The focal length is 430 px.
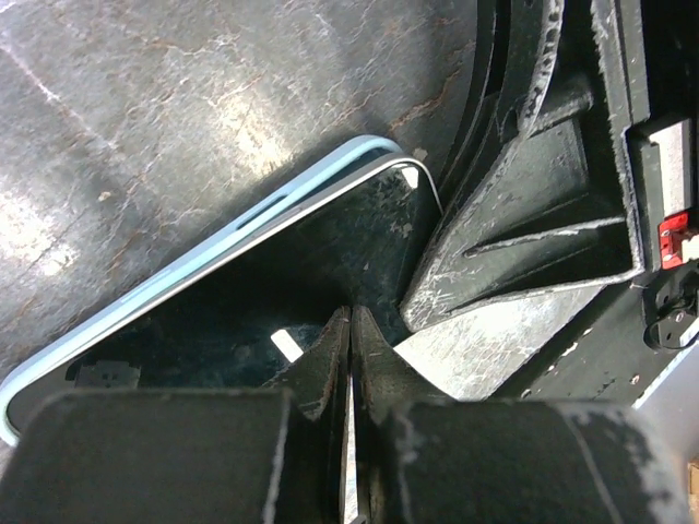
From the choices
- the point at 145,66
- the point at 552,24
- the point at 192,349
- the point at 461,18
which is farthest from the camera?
the point at 461,18

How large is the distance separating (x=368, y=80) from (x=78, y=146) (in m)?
0.095

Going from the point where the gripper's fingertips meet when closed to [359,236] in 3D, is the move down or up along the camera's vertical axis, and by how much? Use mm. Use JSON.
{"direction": "up", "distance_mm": 28}

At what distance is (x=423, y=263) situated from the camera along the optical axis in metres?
0.150

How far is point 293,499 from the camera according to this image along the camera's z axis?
1.67 inches

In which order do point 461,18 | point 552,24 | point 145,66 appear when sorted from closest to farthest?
point 552,24 < point 145,66 < point 461,18

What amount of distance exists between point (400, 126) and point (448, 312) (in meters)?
0.073

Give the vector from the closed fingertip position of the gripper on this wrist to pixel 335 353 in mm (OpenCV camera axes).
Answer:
(-3, 3, -47)

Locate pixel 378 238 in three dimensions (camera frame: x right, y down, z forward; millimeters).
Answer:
(8, -9, 154)

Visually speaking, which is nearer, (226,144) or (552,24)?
(552,24)

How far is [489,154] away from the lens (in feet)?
0.408

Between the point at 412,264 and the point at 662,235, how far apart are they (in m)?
0.080

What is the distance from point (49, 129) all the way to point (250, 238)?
0.060 meters

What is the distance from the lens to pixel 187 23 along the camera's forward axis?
0.120 meters

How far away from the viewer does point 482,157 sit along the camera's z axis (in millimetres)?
130

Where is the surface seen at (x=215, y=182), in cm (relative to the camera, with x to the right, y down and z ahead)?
(-4.5, -2.6, 13.8)

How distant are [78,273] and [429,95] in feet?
0.448

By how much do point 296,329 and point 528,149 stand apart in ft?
0.316

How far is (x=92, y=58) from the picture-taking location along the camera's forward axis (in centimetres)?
11.3

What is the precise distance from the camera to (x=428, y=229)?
16.1 cm

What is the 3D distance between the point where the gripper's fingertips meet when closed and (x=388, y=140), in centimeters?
6.4

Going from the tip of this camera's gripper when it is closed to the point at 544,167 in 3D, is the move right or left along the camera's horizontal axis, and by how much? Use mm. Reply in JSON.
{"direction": "right", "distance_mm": 56}

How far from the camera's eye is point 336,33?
0.142 metres

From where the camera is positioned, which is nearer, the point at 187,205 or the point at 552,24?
the point at 552,24

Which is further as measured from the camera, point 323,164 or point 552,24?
point 323,164

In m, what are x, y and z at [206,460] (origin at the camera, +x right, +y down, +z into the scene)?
(-0.011, 0.014, 0.031)

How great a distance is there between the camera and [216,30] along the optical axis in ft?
0.408
